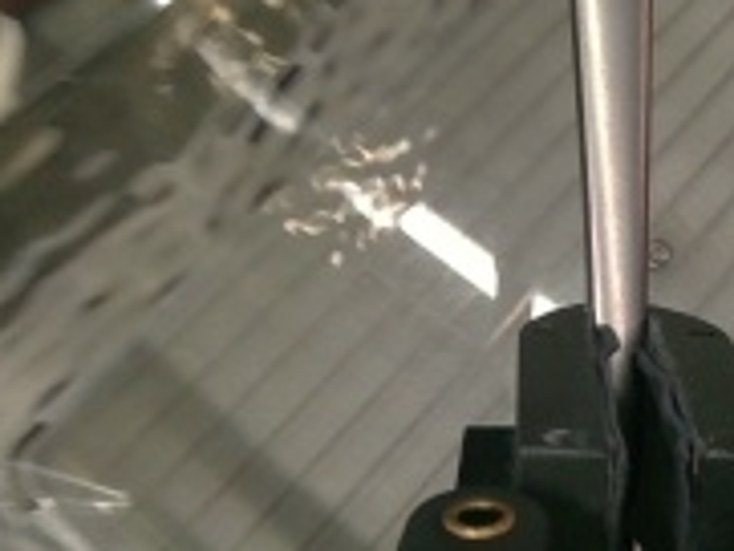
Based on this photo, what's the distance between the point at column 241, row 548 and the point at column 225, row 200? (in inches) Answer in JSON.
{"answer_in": 2.9}
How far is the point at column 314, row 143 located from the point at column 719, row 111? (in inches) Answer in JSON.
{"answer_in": 3.8}
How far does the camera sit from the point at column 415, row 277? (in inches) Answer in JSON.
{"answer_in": 7.8}
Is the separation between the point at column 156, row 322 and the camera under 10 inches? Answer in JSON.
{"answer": true}
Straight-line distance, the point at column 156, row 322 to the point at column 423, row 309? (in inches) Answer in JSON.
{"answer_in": 2.3}
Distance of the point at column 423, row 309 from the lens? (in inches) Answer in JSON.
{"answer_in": 7.7}
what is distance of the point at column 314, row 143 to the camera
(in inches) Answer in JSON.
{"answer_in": 8.3}
